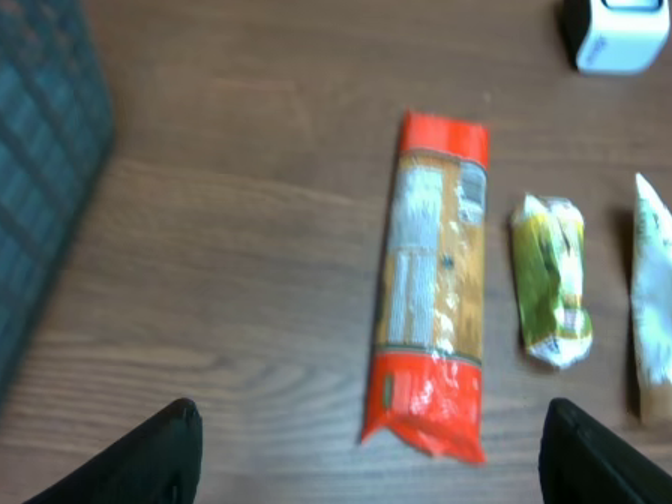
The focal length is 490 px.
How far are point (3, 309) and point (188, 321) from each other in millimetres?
120

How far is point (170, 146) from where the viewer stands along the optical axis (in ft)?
1.510

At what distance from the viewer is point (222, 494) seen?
33.9 cm

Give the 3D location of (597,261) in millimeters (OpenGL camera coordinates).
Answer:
(241, -9, -434)

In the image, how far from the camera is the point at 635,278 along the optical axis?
41.0 centimetres

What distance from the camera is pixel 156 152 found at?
45.7 cm

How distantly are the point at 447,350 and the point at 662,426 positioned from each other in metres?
0.193

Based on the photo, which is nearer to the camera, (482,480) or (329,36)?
(482,480)

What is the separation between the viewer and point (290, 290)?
0.406 meters

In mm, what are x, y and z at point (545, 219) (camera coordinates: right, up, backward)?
(175, 27, -398)

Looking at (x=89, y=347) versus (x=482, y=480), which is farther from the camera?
(x=89, y=347)

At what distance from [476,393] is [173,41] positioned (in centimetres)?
45.6

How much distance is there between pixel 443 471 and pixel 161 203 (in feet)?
1.044

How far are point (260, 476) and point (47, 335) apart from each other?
0.193 metres

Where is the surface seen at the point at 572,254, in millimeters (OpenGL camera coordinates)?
(188, -2, -377)

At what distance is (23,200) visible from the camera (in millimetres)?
310

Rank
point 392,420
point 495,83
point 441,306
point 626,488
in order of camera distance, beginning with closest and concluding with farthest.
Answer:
point 626,488, point 392,420, point 441,306, point 495,83

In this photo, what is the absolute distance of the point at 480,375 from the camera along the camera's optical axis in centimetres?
36.1

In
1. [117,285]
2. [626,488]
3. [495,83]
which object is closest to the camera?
[626,488]

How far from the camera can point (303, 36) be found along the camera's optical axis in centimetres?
53.3

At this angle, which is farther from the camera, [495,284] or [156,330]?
[495,284]

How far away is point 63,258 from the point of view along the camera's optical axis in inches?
15.84

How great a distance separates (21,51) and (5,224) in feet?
0.325
